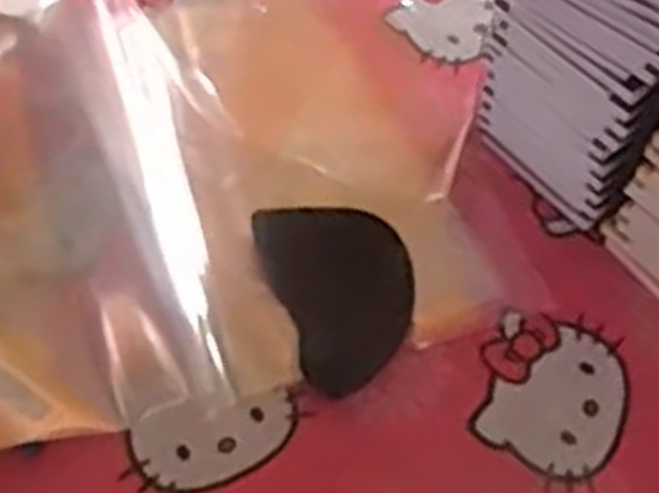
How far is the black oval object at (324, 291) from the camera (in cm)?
60.8
